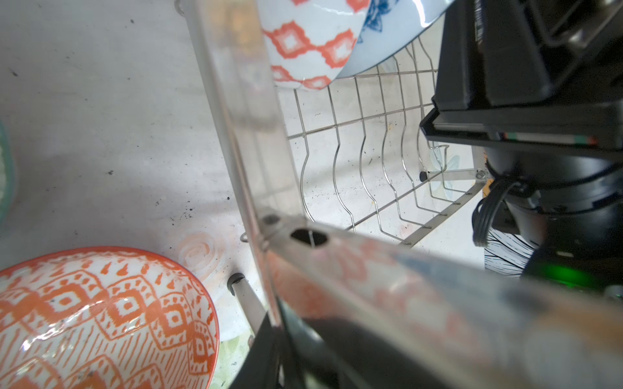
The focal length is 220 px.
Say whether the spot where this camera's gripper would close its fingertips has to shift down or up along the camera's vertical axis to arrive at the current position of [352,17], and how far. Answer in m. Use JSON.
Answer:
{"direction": "up", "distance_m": 0.115}

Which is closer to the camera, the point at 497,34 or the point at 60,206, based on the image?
the point at 497,34

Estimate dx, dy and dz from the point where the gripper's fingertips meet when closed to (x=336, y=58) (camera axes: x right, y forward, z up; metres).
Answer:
(0.016, 0.006, 0.106)

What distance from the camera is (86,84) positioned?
13.9 centimetres

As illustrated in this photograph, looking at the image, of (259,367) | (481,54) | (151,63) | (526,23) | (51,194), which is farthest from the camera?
(151,63)

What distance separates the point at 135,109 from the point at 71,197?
0.065 m

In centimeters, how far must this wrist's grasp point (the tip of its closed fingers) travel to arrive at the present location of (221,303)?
12.2

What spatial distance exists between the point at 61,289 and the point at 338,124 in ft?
0.789

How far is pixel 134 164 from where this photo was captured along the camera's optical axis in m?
0.153

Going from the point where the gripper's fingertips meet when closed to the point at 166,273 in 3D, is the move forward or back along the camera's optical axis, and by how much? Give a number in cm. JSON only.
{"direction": "forward", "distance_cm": 4.6}

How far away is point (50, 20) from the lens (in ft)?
0.429

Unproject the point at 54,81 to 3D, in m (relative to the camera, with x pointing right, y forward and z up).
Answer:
(-0.150, 0.132, 0.059)

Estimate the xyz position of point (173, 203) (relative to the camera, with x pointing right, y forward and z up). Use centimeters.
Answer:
(-9.8, 16.6, -1.2)

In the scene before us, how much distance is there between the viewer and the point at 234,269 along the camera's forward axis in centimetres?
19.1

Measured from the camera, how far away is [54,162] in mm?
133

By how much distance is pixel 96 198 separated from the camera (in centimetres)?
14.3

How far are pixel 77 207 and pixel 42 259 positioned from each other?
0.192 feet

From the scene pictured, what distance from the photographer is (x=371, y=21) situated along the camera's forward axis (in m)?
0.102

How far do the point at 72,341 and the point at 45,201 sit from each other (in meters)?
0.081

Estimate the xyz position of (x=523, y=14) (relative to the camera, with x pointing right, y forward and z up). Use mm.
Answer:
(84, 83, 61)

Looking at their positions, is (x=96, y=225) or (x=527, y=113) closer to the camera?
(x=527, y=113)

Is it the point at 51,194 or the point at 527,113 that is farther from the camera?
the point at 51,194

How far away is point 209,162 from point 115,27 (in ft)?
0.330

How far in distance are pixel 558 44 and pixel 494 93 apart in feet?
0.072

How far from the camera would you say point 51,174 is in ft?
0.432

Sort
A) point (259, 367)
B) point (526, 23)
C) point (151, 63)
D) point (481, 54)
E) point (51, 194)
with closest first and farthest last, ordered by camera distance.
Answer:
point (259, 367)
point (526, 23)
point (481, 54)
point (51, 194)
point (151, 63)

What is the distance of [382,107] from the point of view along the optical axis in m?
0.276
